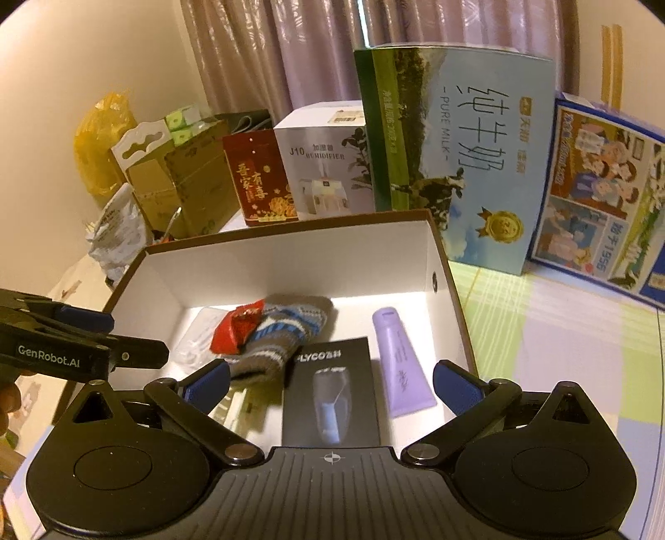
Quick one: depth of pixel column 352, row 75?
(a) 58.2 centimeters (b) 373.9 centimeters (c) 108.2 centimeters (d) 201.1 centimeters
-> c
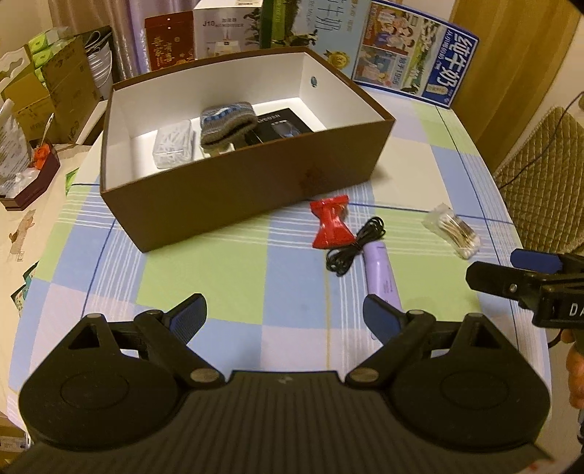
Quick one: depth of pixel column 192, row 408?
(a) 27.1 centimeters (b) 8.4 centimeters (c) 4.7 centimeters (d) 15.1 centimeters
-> c
